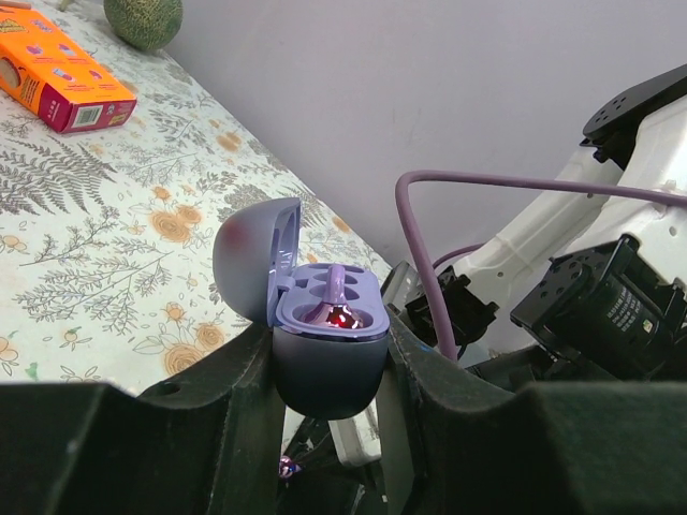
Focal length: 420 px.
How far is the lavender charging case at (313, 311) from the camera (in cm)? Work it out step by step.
True span ≈ 5.3 cm
Endpoints: (250, 206), (368, 404)
Span in the image = √((368 - 250)² + (404 - 206)²) = 230 px
Distance = focal length · true span / span in the image = 420 · 5.3 / 230 = 9.7 cm
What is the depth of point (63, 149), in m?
0.426
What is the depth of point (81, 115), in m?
0.438
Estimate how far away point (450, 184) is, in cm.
75.4
